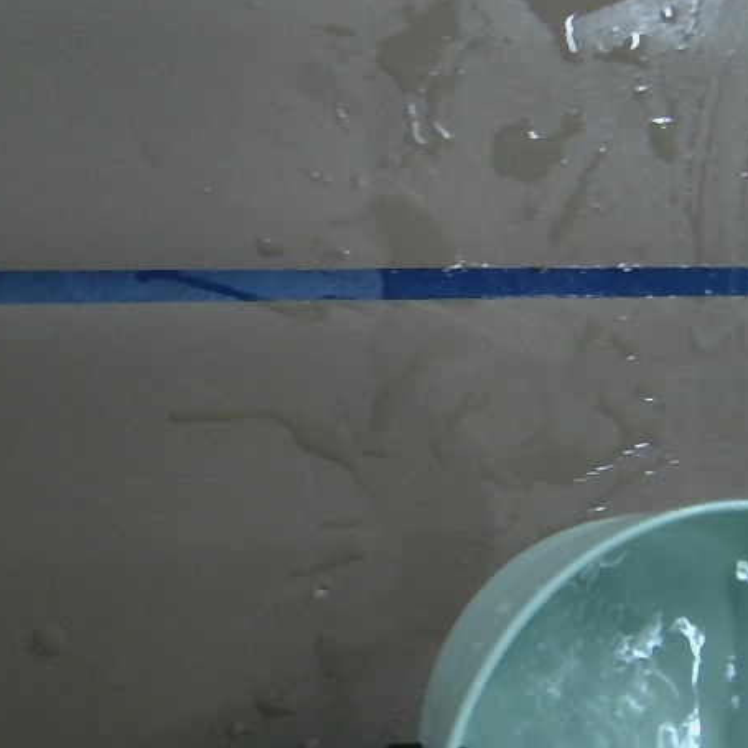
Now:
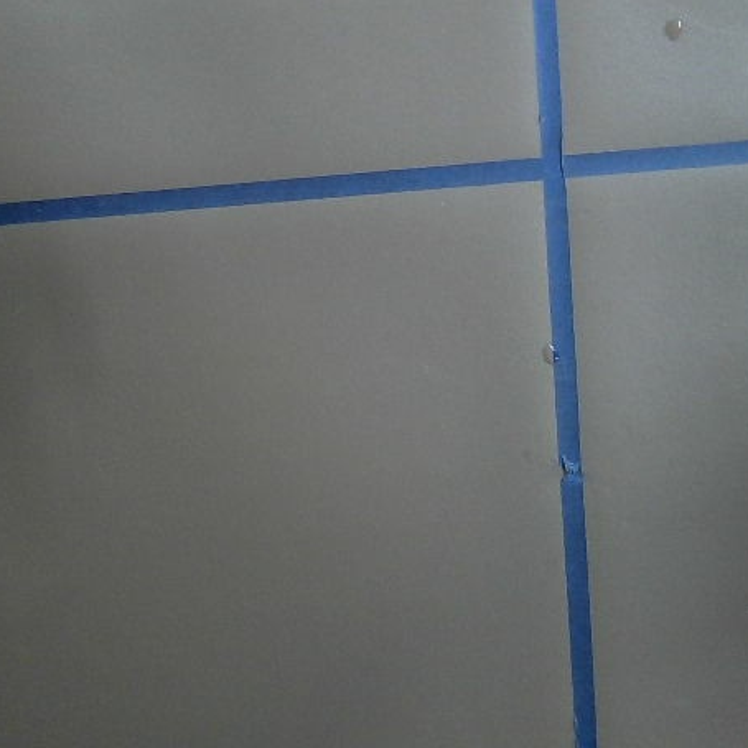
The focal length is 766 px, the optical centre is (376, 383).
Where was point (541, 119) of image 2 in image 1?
out of view
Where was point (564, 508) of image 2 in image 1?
out of view
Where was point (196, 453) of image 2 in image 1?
out of view
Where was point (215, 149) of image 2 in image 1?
out of view
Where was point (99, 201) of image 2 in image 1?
out of view
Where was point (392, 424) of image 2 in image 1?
out of view
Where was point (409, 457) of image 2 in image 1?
out of view
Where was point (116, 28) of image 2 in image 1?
out of view
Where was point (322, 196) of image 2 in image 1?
out of view
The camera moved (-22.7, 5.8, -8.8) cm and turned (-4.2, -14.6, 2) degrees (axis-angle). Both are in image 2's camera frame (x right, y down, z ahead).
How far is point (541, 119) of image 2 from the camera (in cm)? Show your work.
Same point in image 1: out of view, so can't triangulate
Estimated depth: about 33.5 cm
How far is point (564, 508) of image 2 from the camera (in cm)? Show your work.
Same point in image 1: out of view, so can't triangulate
Estimated depth: about 34.5 cm
